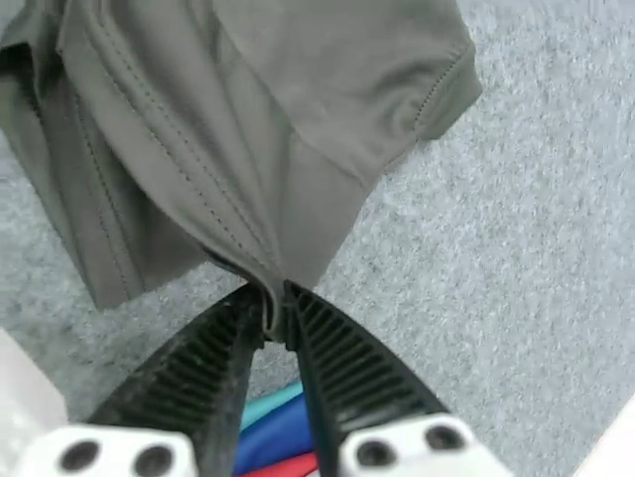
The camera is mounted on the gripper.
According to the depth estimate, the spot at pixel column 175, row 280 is 20.0 centimetres from the camera.
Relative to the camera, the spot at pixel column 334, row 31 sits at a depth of 21.2 centimetres.
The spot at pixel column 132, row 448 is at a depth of 7.2 centimetres.
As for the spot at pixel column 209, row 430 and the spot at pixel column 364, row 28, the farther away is the spot at pixel column 364, row 28.
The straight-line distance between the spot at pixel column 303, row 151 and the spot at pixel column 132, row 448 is 16.3 centimetres.
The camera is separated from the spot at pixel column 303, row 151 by 21.6 centimetres.
